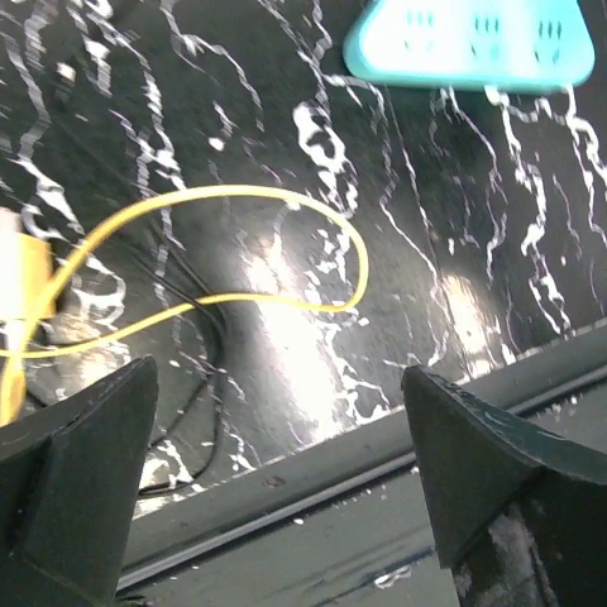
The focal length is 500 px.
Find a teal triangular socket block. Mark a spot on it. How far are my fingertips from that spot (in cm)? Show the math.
Where the fingertips would meet: at (283, 372), depth: about 14.9 cm
Teal triangular socket block: at (511, 44), depth: about 28.7 cm
Forward = object depth - fingertip depth = 28.7 - 14.9 = 13.8 cm
Right of the fingertips: about 13.2 cm
Down from the fingertips: about -17.4 cm
Straight-line distance = sqrt(forward^2 + right^2 + down^2) = sqrt(13.8^2 + 13.2^2 + (-17.4)^2) = 25.8 cm
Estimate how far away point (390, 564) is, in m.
0.33
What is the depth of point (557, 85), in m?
0.31
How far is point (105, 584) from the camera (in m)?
0.11
